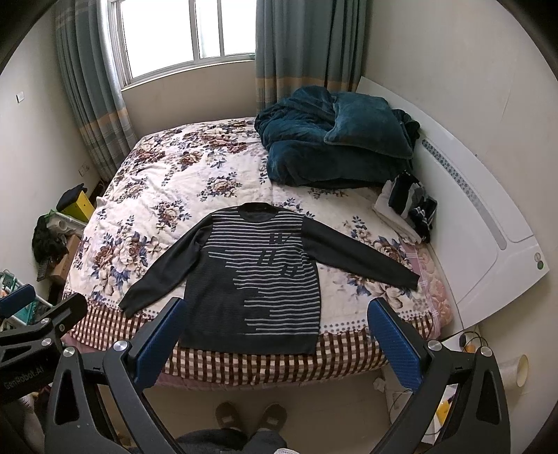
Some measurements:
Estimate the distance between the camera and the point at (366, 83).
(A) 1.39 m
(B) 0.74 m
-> (A)
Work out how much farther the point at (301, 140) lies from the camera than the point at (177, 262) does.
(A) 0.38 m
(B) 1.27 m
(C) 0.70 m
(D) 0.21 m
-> (D)
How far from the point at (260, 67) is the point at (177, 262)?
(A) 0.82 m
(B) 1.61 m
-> (B)
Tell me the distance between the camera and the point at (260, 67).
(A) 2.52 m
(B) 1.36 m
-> (B)
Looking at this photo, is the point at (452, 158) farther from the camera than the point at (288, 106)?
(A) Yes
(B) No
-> (B)
